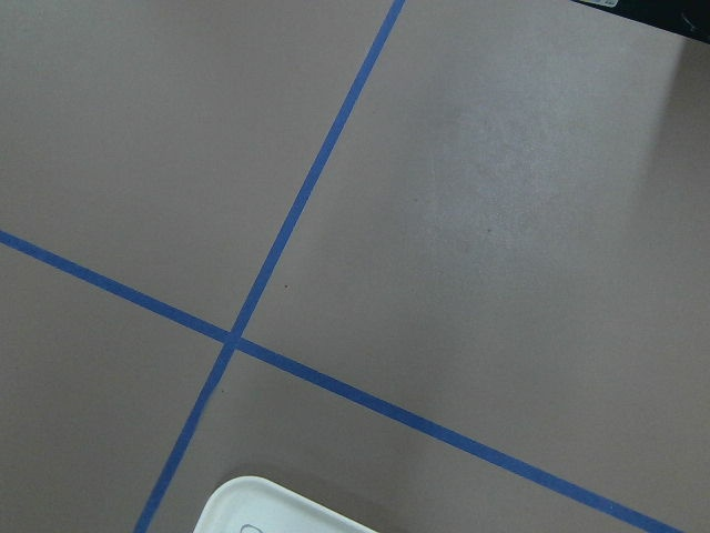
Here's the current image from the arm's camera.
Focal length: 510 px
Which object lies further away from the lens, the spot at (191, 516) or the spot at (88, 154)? the spot at (88, 154)
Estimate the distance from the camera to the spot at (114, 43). approximately 19.2 inches
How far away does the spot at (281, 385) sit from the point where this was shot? approximately 15.9 inches
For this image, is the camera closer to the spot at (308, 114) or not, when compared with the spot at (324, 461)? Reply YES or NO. NO
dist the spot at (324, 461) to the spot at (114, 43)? approximately 16.8 inches
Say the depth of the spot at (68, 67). approximately 19.0 inches
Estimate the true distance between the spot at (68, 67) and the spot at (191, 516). approximately 16.4 inches
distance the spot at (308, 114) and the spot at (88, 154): approximately 8.0 inches
